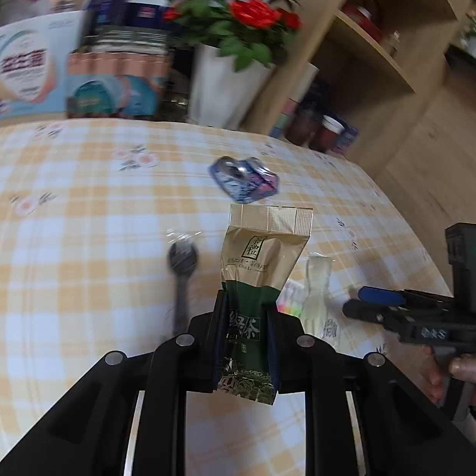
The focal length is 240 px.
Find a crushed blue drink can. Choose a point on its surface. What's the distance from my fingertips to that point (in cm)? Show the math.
Where the fingertips would meet: at (243, 296), depth ≈ 13.1 cm
Crushed blue drink can: at (245, 178), depth ≈ 30.8 cm
Forward = object depth - fingertip depth = 30.8 - 13.1 = 17.7 cm
Right of the fingertips ≈ 0.3 cm
Down from the fingertips ≈ -11.1 cm
Total distance = sqrt(forward^2 + right^2 + down^2) = sqrt(17.7^2 + 0.3^2 + (-11.1)^2) = 20.9 cm
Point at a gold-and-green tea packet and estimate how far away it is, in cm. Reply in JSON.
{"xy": [265, 257], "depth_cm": 11.6}
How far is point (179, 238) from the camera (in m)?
0.238
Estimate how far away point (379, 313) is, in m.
0.170
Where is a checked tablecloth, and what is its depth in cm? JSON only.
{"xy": [54, 210], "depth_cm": 19.0}
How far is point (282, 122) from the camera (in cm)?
53.9
